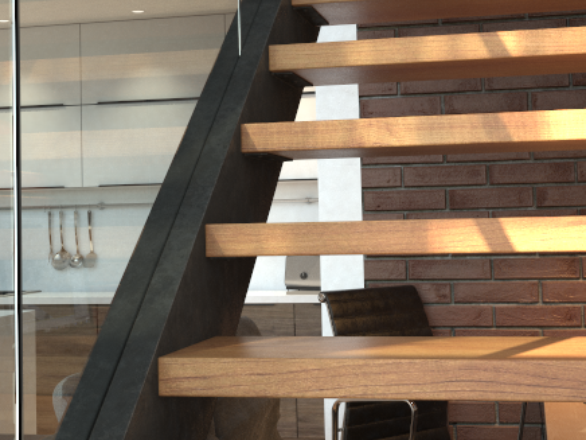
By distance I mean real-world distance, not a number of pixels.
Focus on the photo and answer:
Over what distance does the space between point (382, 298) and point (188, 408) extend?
2455 millimetres

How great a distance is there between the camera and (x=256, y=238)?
181cm

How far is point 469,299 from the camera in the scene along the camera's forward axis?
428cm

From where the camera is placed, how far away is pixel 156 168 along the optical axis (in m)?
1.74

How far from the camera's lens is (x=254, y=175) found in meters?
2.18

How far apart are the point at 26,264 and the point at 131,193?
1.20 feet

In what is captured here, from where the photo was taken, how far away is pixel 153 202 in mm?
1720

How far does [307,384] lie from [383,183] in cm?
283

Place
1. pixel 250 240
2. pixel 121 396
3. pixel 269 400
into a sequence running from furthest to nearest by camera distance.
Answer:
pixel 269 400 > pixel 250 240 > pixel 121 396

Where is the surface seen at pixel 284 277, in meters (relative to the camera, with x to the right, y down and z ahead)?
(-0.05, 0.33, 6.85)

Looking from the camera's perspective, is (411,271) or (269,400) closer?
(269,400)

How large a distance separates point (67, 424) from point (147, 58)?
57cm

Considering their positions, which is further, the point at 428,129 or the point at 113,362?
the point at 428,129

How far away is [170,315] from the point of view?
1637 mm

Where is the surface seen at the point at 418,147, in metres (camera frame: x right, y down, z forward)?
(0.21, -0.13, 2.06)

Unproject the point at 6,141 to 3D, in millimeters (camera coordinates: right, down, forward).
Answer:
(-299, -81, 1223)

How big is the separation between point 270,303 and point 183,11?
4.45 meters

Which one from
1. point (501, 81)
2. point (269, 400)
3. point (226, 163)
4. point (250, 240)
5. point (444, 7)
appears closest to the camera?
point (250, 240)

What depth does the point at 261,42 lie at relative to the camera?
90.9 inches

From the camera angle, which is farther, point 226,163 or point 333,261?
point 333,261

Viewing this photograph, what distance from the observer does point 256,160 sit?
219 cm

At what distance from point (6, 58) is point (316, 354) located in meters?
0.60

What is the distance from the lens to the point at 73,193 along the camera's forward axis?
1.41 m
